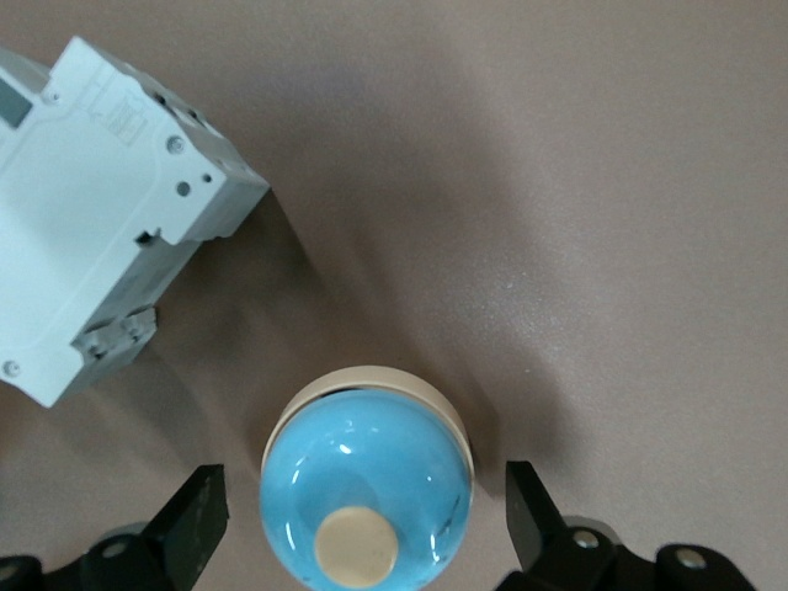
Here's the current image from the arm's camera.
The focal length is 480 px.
To find the blue bell @ (367, 482) in the image after spotting the white breaker @ (105, 222), should I look right or left?
A) left B) right
B

If the photo were read like a map with north at the top, which of the blue bell @ (367, 482) or the white breaker @ (105, 222) would be further south?
A) the white breaker B) the blue bell
B

In a mirror-image copy of this photo, is the white breaker @ (105, 222) to the left or right of the blue bell @ (367, 482)?
A) right B) left
A

If y grows downward from the top of the photo, does the blue bell @ (367, 482) have a bigger y than the white breaker @ (105, 222)?
A) no B) yes
B

